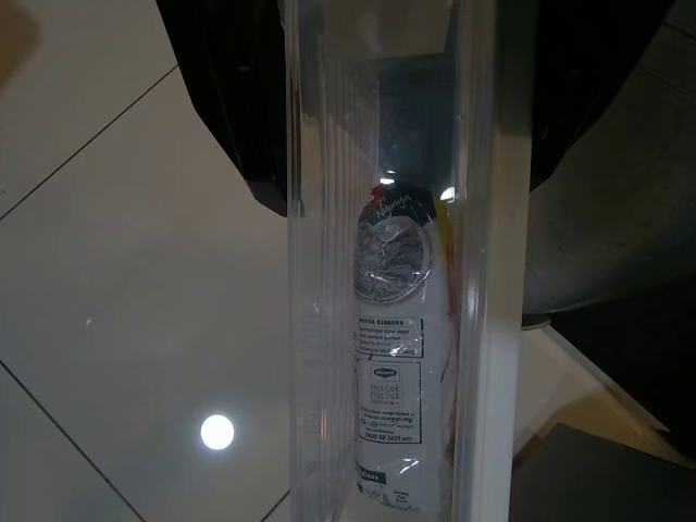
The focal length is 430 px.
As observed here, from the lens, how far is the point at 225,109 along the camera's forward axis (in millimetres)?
74

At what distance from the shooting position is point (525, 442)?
1.786 feet

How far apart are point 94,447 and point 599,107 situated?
0.644m

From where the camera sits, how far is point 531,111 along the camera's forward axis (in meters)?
0.079

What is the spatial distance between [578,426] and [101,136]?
30.48 inches

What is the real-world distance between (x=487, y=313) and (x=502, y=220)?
2.1cm

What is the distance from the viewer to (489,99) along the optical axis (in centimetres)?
7.9

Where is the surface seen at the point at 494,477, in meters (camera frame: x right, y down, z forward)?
(0.034, 0.049, 0.099)

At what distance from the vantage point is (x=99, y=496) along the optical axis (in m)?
0.533

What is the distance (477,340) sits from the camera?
0.095m

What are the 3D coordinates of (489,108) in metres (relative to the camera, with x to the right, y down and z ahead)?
(0.026, -0.029, 0.080)

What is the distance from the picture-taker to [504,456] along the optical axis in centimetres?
9.8

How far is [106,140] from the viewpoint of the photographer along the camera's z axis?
634 millimetres

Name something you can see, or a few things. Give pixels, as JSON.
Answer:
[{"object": "clear plastic pack", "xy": [392, 326]}]

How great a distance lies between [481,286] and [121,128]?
68.9 centimetres

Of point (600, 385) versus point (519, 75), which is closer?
point (519, 75)

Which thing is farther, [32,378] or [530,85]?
[32,378]
